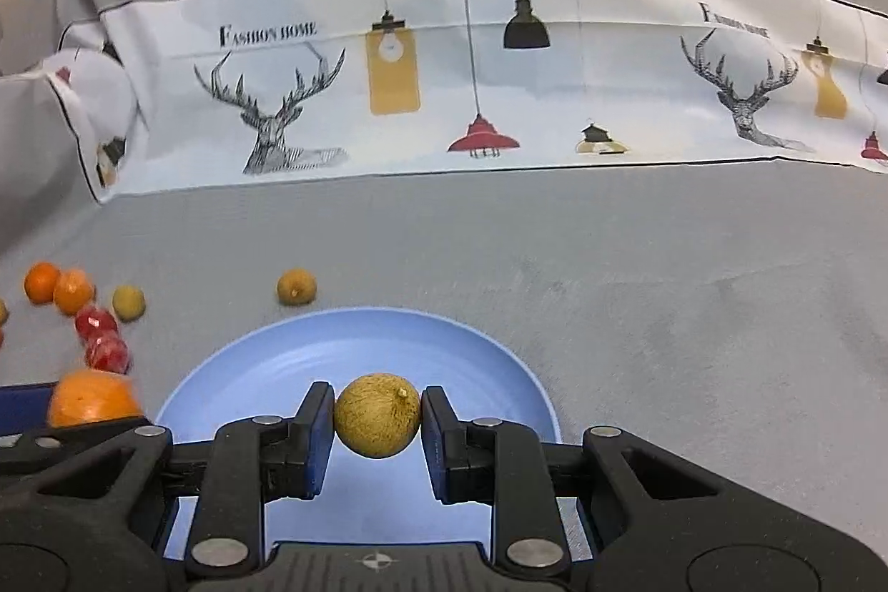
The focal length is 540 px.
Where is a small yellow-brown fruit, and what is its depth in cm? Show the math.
Pixel: (377, 415)
Opposite edges: (377, 372), (377, 459)
Size in pixels = 459 − 372 = 87 px
Physical size ≈ 2.3 cm
Depth = focal length × physical size ÷ size in pixels = 540 × 2.3 ÷ 87 = 14.3 cm
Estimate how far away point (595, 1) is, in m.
0.554
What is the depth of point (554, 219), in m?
0.446
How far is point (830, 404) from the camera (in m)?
0.226
